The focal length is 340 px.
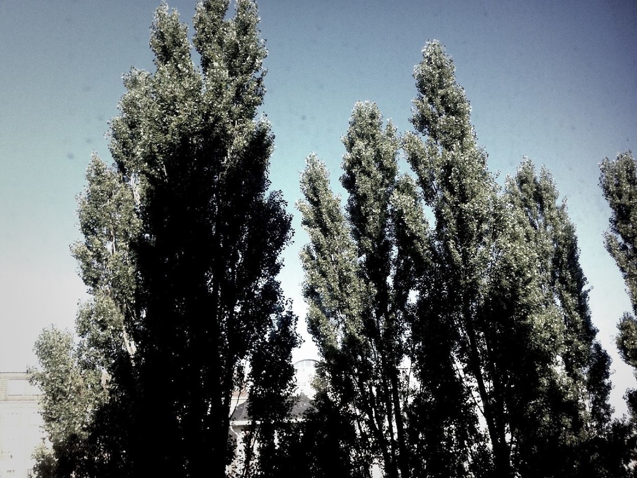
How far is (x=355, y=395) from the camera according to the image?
1191 centimetres

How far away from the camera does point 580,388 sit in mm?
15874

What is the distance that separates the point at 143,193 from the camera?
10.8 meters

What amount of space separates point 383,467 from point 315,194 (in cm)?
1061

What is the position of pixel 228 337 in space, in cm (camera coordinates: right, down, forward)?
(-248, 272, 935)

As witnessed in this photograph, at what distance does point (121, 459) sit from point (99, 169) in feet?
38.8

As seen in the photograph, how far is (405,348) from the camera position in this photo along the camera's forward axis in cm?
1225

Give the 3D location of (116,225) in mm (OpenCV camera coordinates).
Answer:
(-8902, -585, 14849)

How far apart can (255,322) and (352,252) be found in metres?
5.16

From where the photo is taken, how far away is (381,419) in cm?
1149

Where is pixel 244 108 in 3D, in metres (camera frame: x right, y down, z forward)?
(-2.66, -4.72, 12.13)

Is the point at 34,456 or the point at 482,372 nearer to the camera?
the point at 482,372

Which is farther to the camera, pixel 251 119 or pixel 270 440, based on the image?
pixel 251 119

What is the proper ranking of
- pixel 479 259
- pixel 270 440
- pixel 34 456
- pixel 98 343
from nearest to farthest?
pixel 270 440 < pixel 479 259 < pixel 98 343 < pixel 34 456

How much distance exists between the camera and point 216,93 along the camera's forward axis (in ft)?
36.8

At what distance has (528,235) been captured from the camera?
1842 centimetres

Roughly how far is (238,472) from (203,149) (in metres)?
9.59

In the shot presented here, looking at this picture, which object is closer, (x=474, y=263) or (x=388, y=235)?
(x=474, y=263)

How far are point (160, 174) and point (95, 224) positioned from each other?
21.2 feet

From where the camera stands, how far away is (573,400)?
1432 centimetres

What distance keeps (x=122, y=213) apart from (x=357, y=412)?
11609mm

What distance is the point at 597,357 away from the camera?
16597mm

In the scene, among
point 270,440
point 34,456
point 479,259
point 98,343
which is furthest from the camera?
point 34,456
